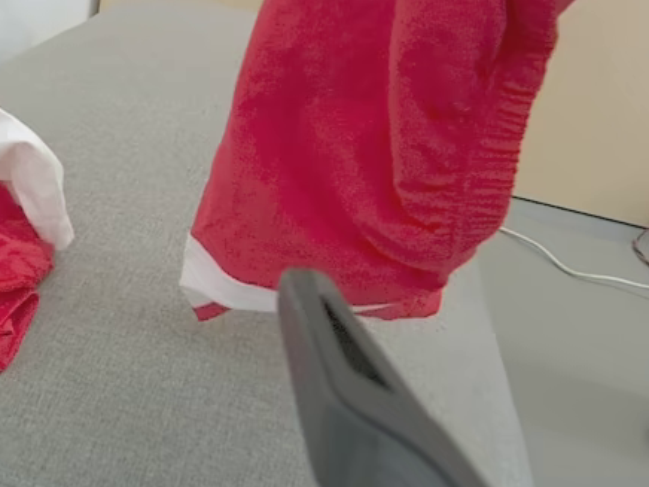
What depth would a depth sensor at the camera report for pixel x=222, y=67 (m)? Answer: 0.787 meters
what is the distance from camera to pixel x=567, y=480 minus the distance to pixel x=384, y=231
Give it in m. Answer: 0.639 meters
Roughly how far is pixel x=567, y=480 from pixel x=222, y=67 in the actual scene (m)? Answer: 0.606 meters
Estimate the camera's range to pixel x=426, y=23. Give it in m. Answer: 0.236 meters
